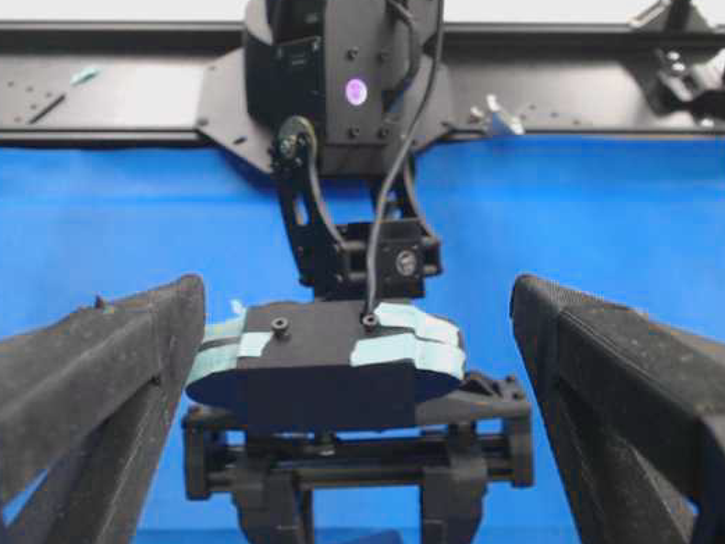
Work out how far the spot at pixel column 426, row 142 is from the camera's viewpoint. Approximately 66.8 centimetres.
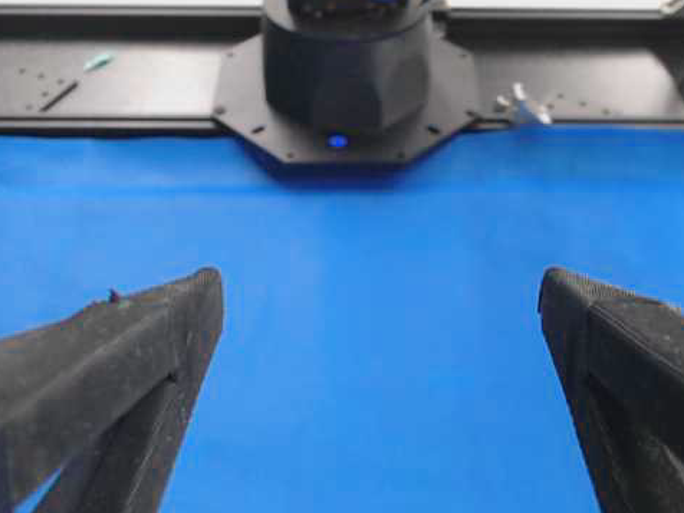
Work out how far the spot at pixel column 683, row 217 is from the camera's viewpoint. Approximately 63.3 centimetres.
